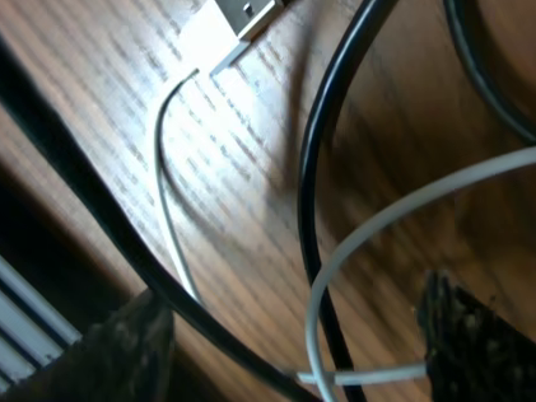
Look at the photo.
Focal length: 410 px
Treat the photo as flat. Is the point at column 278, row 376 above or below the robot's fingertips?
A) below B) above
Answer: A)
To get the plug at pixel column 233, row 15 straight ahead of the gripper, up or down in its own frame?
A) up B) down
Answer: A)
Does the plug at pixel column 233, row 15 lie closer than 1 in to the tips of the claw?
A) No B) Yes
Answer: A)
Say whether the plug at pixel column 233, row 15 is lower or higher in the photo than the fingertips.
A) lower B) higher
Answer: B)
